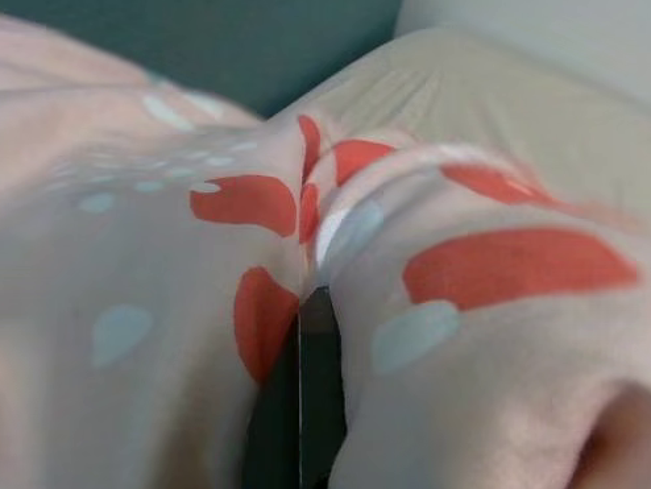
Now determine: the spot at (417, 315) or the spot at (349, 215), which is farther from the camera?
spot at (349, 215)

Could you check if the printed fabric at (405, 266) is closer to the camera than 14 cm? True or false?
true

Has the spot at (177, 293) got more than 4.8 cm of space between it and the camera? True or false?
true

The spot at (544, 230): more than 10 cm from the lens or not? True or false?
false

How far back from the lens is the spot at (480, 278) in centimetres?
6.9

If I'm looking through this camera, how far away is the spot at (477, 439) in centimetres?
5.8

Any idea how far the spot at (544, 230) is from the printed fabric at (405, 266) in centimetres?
1.9

